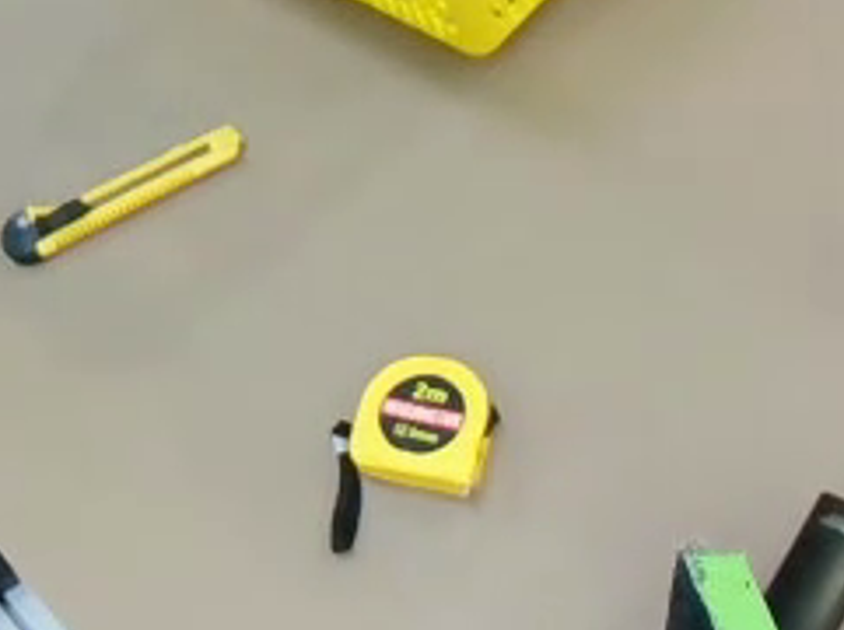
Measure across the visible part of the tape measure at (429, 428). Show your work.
Actual size ≈ 7.4 cm
Edge pixels: (342, 470), (491, 400)
Apparent size = √((491 - 342)² + (470 - 400)²) = 165 px
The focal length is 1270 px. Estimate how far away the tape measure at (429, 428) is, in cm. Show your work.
Depth = focal length · actual size / apparent size = 1270 · 7.4 / 165 = 57.0 cm
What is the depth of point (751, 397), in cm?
52.9
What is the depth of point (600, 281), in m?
0.585
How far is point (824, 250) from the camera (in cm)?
55.9
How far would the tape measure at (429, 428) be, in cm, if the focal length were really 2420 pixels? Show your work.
Depth = focal length · actual size / apparent size = 2420 · 7.4 / 165 = 108.5 cm
